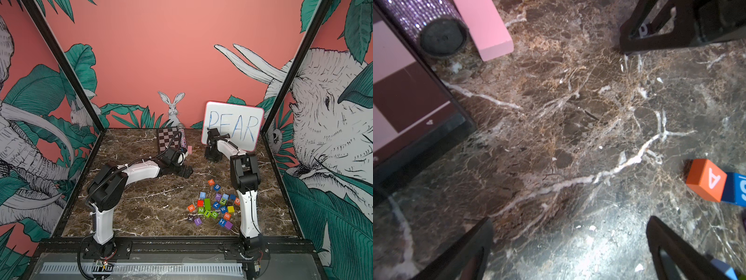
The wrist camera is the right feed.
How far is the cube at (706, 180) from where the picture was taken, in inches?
5.8 in
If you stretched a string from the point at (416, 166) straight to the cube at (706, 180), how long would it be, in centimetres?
24.1 cm
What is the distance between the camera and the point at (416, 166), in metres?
0.108 m
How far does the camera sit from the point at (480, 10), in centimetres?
13.2 cm
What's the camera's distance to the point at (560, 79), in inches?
6.0 in
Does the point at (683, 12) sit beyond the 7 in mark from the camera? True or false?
False
